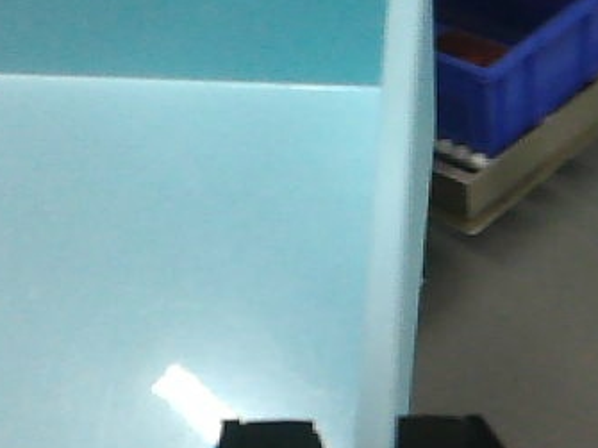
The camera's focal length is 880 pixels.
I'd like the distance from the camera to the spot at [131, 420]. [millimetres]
211 millimetres
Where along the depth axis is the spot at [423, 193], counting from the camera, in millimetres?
144 millimetres
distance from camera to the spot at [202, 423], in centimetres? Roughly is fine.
21 centimetres
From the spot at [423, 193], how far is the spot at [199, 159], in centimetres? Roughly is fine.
10 centimetres
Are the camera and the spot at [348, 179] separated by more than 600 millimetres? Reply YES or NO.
NO
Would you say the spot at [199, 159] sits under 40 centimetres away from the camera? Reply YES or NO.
YES
